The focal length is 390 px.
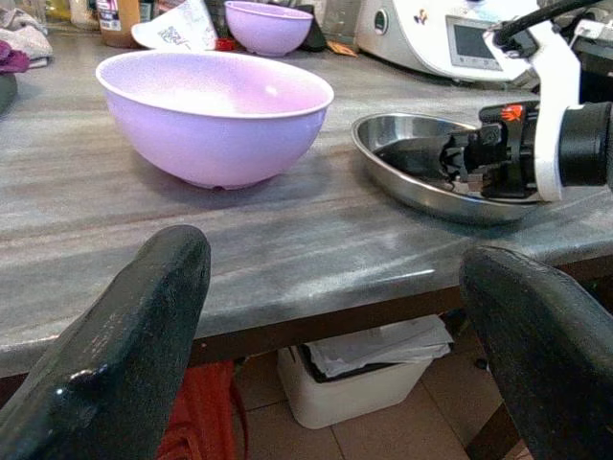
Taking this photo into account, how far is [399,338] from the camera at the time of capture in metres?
0.792

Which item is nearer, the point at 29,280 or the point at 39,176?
the point at 29,280

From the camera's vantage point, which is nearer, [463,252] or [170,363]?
[170,363]

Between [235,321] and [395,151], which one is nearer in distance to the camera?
[235,321]

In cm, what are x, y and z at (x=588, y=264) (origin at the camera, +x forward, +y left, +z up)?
(28.6, -20.7, -2.5)

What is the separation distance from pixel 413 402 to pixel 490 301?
99.5 cm

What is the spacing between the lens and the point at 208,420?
0.471 m

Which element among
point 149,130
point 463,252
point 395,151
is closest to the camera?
point 149,130

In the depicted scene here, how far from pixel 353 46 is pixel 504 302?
2.592 ft

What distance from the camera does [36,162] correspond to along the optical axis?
9.90 inches

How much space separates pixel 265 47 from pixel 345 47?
0.218 meters

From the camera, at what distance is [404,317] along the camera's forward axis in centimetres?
24.0

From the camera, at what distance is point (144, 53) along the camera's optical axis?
0.267m

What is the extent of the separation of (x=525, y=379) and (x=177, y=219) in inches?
7.62

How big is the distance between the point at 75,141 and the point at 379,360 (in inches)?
26.00

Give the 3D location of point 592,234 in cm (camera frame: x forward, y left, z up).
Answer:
(28.7, -21.0, -0.3)

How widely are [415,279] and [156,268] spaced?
0.565 feet

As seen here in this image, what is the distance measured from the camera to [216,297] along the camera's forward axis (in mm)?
180

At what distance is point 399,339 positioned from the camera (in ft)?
2.591

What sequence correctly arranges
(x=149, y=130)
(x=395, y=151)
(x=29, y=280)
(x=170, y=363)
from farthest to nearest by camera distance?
1. (x=395, y=151)
2. (x=149, y=130)
3. (x=29, y=280)
4. (x=170, y=363)

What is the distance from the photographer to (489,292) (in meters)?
0.088

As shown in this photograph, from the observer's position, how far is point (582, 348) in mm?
60

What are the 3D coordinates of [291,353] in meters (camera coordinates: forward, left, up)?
(0.783, 0.042, -0.250)
